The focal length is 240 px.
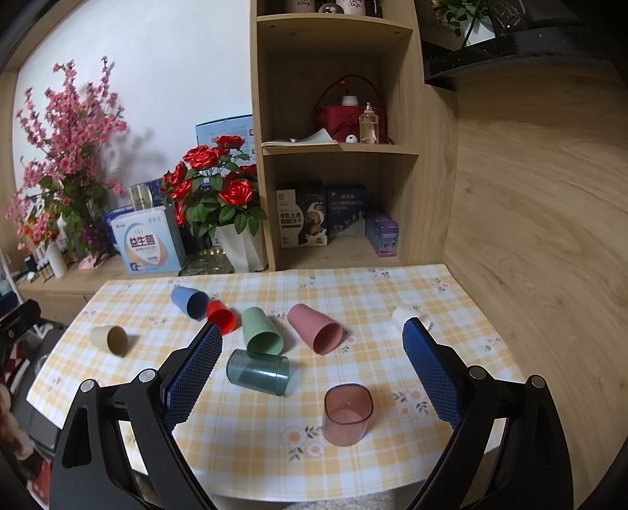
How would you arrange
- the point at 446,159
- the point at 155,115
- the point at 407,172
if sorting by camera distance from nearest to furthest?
the point at 446,159 < the point at 407,172 < the point at 155,115

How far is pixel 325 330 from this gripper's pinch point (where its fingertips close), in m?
0.357

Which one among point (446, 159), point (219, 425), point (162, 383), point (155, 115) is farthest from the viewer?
point (155, 115)

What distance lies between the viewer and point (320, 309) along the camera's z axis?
0.564m

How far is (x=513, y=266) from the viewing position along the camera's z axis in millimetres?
384

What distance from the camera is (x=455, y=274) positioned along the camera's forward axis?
63.8 cm

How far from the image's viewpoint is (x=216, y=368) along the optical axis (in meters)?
0.412

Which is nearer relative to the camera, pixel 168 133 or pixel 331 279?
pixel 331 279

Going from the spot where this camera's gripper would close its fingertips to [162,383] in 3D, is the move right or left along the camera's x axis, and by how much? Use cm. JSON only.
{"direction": "left", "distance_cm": 5.3}

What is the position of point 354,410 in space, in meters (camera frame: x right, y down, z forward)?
(0.070, 0.237, 0.327)

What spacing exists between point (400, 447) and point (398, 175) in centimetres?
72.6

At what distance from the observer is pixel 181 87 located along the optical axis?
705 millimetres

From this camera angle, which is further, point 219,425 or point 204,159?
point 204,159

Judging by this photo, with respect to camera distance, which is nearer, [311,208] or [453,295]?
[453,295]

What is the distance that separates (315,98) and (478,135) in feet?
1.870

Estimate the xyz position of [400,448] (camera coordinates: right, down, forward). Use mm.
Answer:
(134, 279, 261)

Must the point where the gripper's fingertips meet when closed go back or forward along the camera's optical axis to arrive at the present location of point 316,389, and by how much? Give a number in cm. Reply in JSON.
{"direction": "forward", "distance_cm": 24.6}

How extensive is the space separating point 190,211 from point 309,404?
19.78 inches

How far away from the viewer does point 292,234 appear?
87.9 centimetres

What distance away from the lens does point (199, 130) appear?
2.437 feet

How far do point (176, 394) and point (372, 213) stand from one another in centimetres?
88.6

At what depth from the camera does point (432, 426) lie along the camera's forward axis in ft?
0.929

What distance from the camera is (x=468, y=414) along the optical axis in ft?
0.162

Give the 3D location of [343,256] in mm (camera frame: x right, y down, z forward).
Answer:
(114, -16, 835)

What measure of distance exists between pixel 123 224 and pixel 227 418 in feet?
2.530

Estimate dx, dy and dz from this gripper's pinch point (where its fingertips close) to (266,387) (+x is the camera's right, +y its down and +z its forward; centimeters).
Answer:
(-6.9, 15.9, 20.8)

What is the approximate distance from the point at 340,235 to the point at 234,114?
65.4 cm
